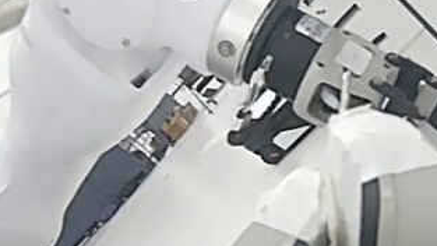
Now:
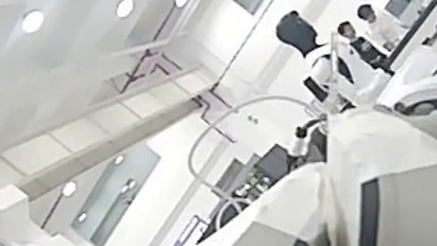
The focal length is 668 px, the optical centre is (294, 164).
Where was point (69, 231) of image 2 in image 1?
out of view
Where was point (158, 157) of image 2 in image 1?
out of view
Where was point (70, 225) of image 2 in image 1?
out of view
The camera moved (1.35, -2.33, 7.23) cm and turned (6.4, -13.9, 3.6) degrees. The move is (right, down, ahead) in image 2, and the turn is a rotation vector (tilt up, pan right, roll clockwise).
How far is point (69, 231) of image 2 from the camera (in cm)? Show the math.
Match in image 1: out of view, so can't triangulate
Depth ≈ 628.7 cm
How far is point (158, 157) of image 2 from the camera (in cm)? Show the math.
Match in image 1: out of view, so can't triangulate
Depth ≈ 613.1 cm
